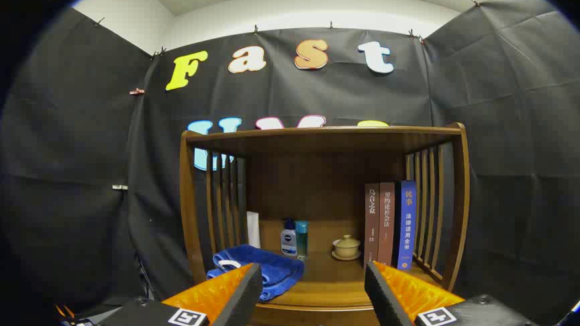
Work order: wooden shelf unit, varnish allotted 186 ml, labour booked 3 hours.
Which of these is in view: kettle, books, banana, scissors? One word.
Books
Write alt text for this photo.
A gripper faces a wooden shelf holding books, bottles, a lidded cup and a blue cloth, with black sheeting behind.
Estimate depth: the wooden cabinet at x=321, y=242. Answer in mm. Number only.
683
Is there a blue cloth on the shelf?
Yes, a blue cloth is there.
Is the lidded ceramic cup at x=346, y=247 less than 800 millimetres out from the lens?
Yep
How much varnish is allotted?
186 ml
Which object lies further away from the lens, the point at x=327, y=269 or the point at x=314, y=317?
point at x=327, y=269
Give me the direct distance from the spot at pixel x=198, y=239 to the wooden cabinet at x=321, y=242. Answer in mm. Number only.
421
